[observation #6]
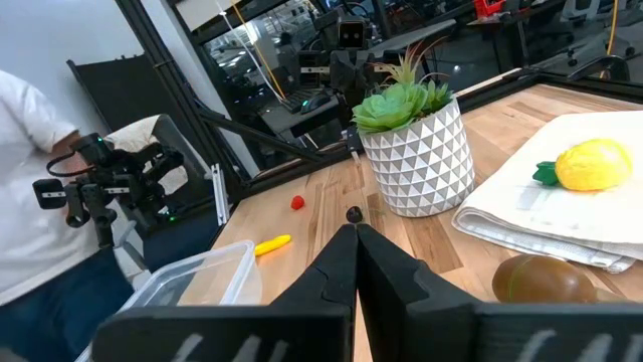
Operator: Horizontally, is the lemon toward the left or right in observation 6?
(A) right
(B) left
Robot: A
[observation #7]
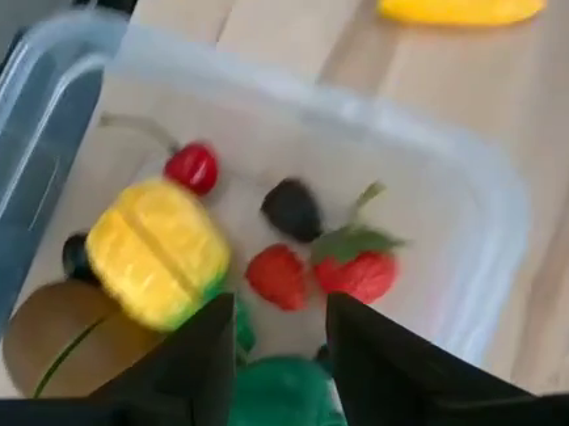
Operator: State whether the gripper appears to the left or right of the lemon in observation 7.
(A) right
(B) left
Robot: A
